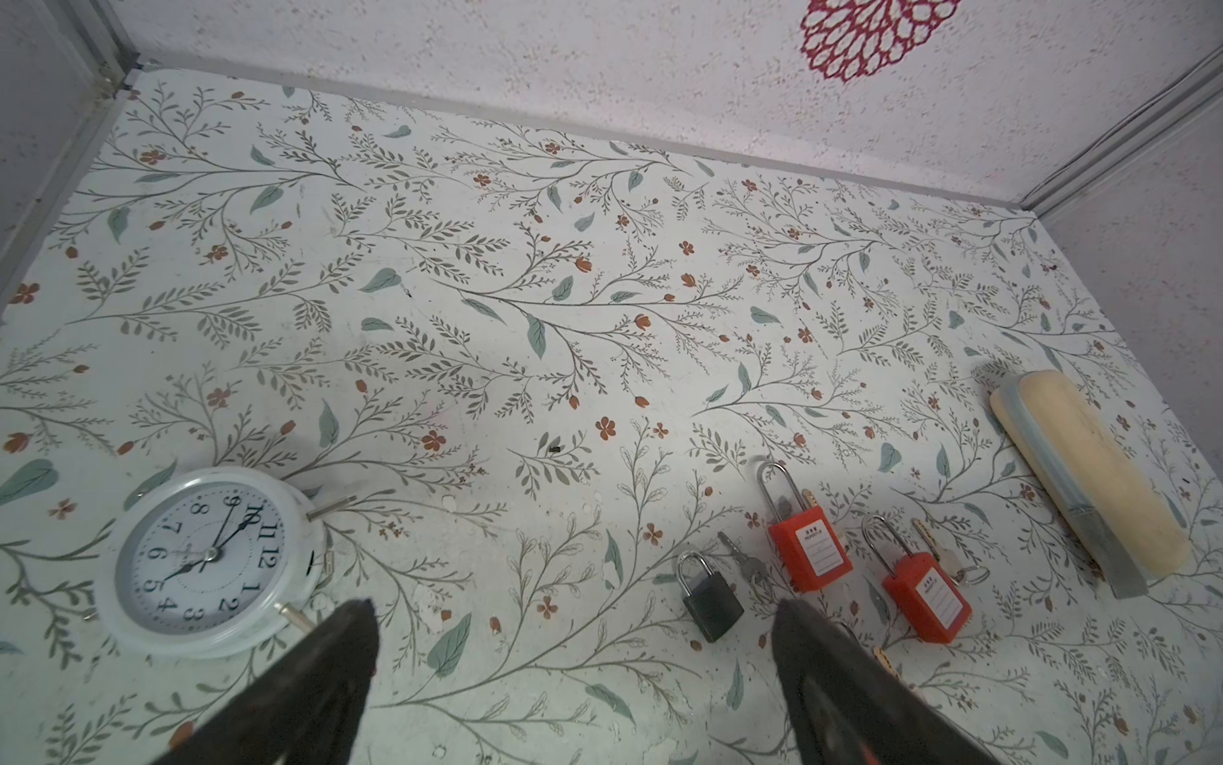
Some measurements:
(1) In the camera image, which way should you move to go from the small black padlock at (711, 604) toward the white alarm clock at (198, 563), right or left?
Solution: Left.
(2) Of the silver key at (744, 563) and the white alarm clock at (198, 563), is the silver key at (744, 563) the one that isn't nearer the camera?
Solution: Yes.
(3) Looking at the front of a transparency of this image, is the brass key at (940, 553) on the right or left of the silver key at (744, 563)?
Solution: Right.
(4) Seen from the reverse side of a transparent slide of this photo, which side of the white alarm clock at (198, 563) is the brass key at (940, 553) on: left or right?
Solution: Left.
